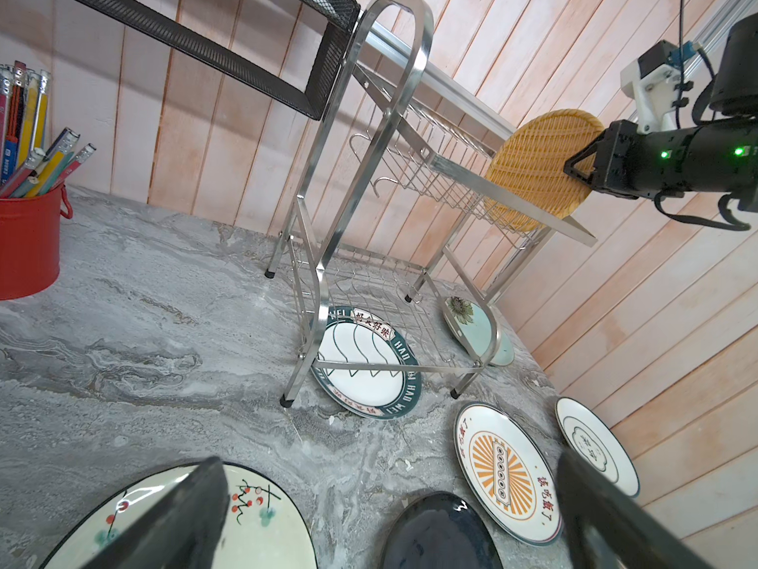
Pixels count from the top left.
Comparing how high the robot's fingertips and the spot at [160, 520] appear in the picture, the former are higher.
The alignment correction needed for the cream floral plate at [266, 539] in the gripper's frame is 0.112 m left and 0.249 m down.
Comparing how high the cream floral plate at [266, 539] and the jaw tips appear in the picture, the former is lower.
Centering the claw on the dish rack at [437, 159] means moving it 0.041 m right and 0.050 m up.
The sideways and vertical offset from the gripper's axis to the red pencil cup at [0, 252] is 0.362 m left and 0.029 m down.
